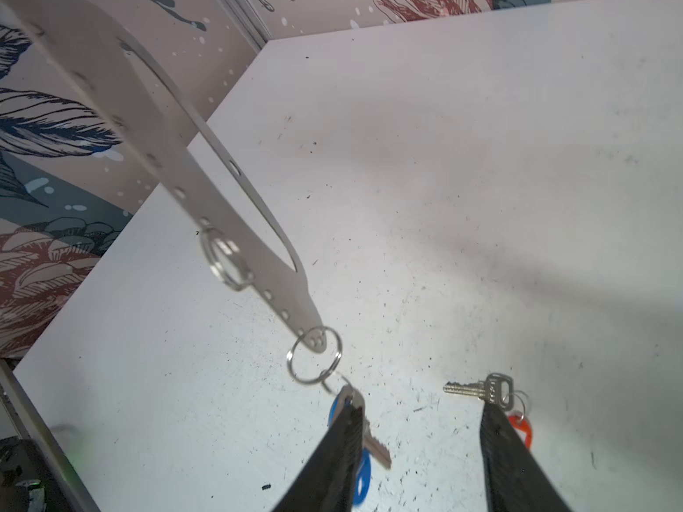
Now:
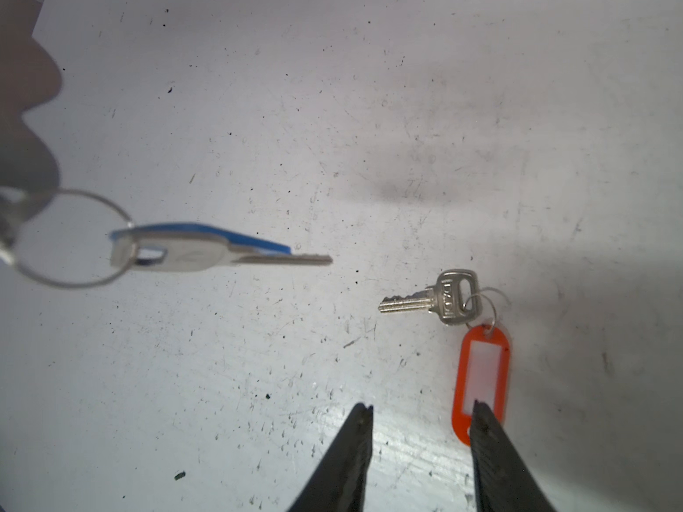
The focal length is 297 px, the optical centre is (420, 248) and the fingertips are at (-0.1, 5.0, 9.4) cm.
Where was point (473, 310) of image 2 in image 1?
[509, 403]
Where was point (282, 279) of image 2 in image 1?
[374, 351]
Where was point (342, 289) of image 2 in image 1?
[418, 369]
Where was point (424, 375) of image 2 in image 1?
[470, 443]
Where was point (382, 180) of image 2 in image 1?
[455, 301]
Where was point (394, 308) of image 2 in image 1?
[454, 391]
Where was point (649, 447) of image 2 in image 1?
out of view
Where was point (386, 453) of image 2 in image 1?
[436, 497]
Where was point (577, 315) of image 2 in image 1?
[577, 423]
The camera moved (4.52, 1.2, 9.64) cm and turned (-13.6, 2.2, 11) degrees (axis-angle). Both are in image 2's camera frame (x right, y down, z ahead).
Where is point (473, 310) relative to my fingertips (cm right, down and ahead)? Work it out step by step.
Same point in image 1: (509, 403)
Lens distortion: small
With the camera's turn undone = (509, 403) rotated by (13.6, -2.2, -11) degrees = (509, 305)
Shift in x = 509 - 473 = 36 px
Pixels from centre = 509 - 420 = 89 px
Depth = (focal length * move right - pixels from centre * move ahead) / shift = (297 * 4.52 - 89 * 9.64) / 36 = (1342.44 - 857.96) / 36 = 484.48 / 36 = 13.5 cm
Right of the camera ≈ 2.4 cm
Down from the camera ≈ 2.6 cm
Offset = (right, down, depth) - fingertips = (2.4, 2.6, 13.5) - (-0.1, 5.0, 9.4) = (2.5, -2.4, 4.1) cm
Between the fingers? no
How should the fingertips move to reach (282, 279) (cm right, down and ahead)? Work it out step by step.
Same point in image 1: (374, 351)
Lens distortion: small
With the camera's turn undone = (374, 351) rotated by (13.6, -2.2, -11) degrees = (378, 285)
Shift in x = 378 - 282 = 96 px
Pixels from centre = 378 - 420 = -42 px
Depth = (focal length * move right - pixels from centre * move ahead) / shift = (297 * 4.52 - (-42) * 9.64) / 96 = (1342.44 - (-404.88)) / 96 = 1747.32 / 96 = 18.2 cm
Right of the camera = (x - centre x) * depth / focal length = (282 - 420) * 18.2 / 297 = -8.5 cm
Down from the camera = (y - centre y) * depth / focal length = (279 - 248) * 18.2 / 297 = 1.9 cm
Offset = (right, down, depth) - fingertips = (-8.5, 1.9, 18.2) - (-0.1, 5.0, 9.4) = (-8.4, -3.1, 8.8) cm
Between the fingers? no
